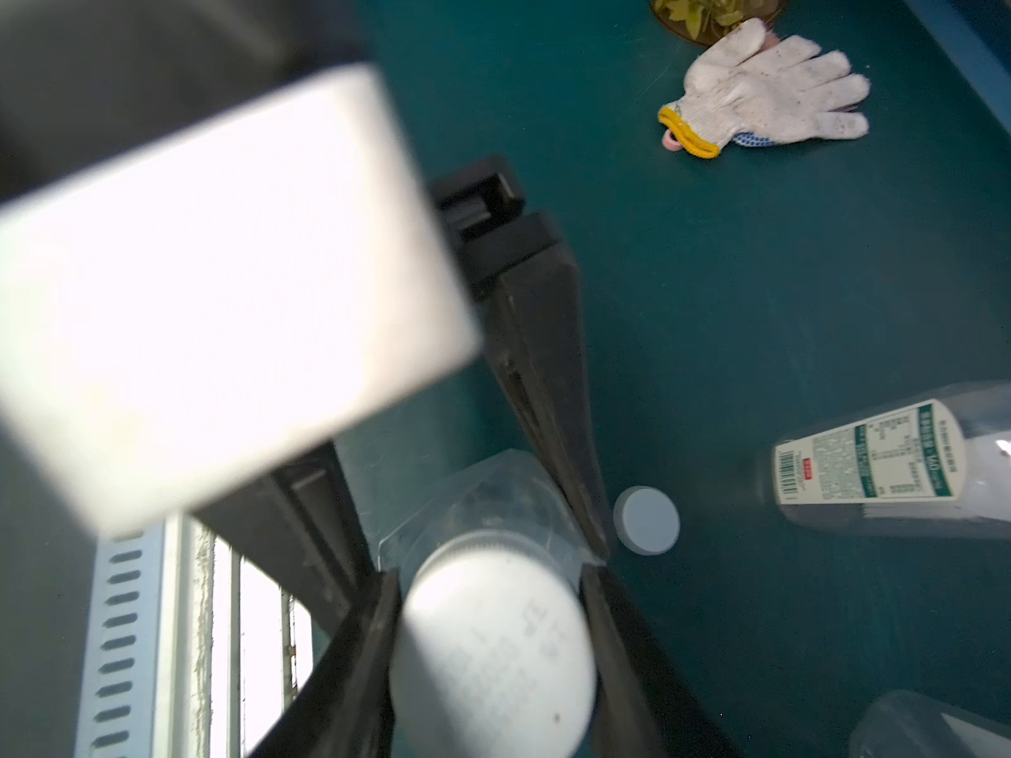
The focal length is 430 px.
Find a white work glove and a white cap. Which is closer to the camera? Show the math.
White work glove: pixel (772, 96), depth ≈ 40.2 cm
White cap: pixel (494, 672), depth ≈ 7.8 cm
Comparison: 7.8 < 40.2
Closer to the camera: white cap
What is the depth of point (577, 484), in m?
0.112
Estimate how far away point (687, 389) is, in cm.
32.5
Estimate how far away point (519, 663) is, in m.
0.078
